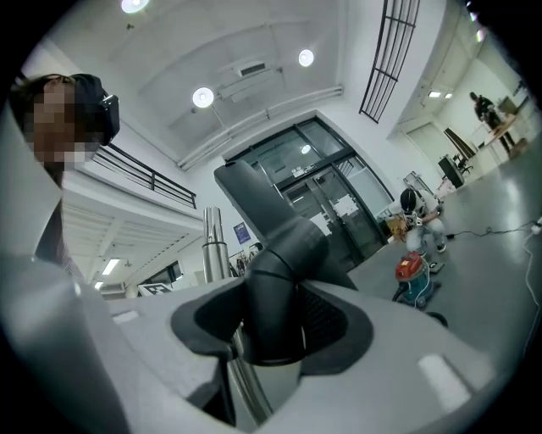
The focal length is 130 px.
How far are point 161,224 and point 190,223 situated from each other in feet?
2.163

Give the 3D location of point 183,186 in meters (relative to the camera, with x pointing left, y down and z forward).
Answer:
(2.472, -0.835, 3.090)

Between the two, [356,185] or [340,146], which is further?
[340,146]

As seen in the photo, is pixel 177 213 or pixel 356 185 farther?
pixel 356 185

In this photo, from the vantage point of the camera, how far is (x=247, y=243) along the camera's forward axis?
278.8 centimetres

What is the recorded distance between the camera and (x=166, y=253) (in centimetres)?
307.2

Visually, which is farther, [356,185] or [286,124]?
[286,124]

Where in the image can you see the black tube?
(274, 263)

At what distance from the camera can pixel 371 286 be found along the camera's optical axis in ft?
4.771

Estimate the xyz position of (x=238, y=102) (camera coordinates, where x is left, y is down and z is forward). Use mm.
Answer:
(1000, -3411, 2967)

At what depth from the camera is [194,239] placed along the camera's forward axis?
3101 millimetres

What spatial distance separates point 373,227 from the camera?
261.8 cm

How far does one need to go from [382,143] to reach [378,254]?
3188 mm

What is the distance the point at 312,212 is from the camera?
3009mm

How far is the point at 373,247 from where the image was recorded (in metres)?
2.517

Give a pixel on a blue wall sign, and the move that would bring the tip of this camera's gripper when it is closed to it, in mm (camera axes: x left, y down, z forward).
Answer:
(240, 230), offset (715, 276, 2791)

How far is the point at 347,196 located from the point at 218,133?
4.172 meters

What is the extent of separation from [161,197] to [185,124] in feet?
8.906

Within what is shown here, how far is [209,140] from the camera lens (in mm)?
3286
